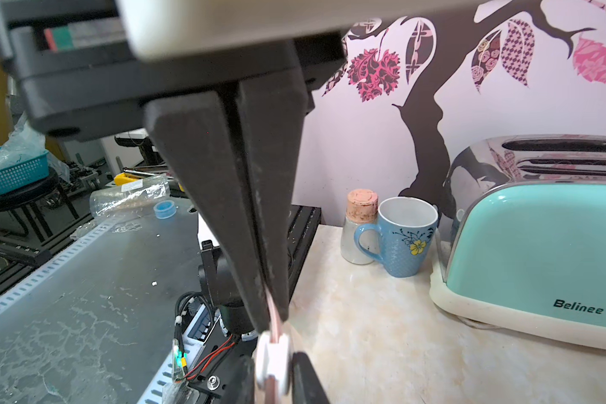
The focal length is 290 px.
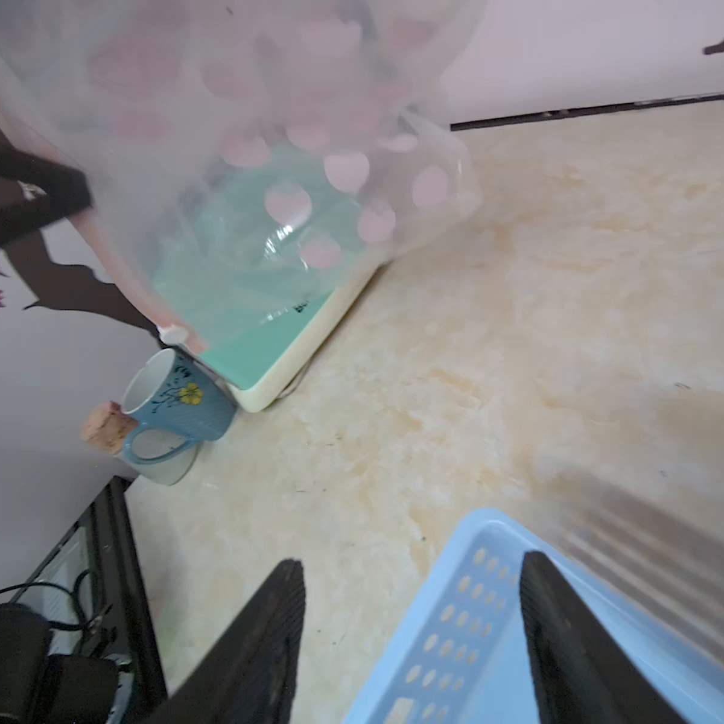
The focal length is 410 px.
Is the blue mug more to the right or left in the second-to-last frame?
Right.
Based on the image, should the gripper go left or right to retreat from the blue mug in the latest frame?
Right.
